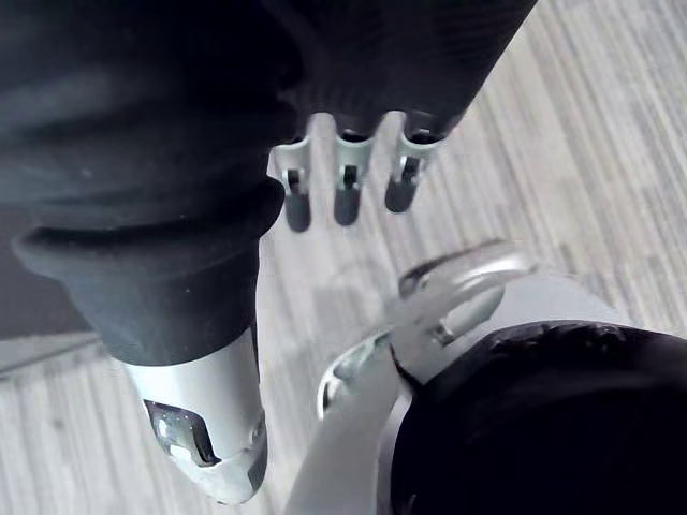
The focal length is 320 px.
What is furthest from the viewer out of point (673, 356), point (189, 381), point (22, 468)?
point (22, 468)

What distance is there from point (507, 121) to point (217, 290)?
647mm

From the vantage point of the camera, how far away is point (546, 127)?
0.540 metres

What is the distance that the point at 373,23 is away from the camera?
6.3 cm

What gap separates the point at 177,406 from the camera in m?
0.069

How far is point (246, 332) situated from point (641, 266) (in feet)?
2.112

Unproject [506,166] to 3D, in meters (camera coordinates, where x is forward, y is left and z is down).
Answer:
(0.556, -0.295, -0.179)

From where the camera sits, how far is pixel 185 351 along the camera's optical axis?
6.5 centimetres

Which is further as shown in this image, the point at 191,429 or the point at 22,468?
the point at 22,468

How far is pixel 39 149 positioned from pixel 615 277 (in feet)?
2.174

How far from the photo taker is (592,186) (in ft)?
1.695

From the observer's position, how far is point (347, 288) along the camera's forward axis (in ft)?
2.074

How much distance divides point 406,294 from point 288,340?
0.258 m

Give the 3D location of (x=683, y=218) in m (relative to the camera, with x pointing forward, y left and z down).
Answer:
(0.478, -0.527, -0.079)

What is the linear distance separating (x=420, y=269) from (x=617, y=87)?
0.427 meters

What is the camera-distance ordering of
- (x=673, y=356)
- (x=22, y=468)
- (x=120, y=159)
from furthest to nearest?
(x=22, y=468) > (x=673, y=356) > (x=120, y=159)

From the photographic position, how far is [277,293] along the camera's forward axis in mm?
677

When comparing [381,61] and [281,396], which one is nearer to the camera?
[381,61]

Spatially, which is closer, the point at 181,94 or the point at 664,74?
the point at 181,94

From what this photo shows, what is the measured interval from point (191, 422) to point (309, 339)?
58.9 centimetres

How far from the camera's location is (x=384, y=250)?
61.2cm

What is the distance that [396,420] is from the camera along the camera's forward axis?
15.6 cm

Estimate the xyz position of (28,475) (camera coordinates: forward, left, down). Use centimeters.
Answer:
(89.3, 87.1, 58.4)
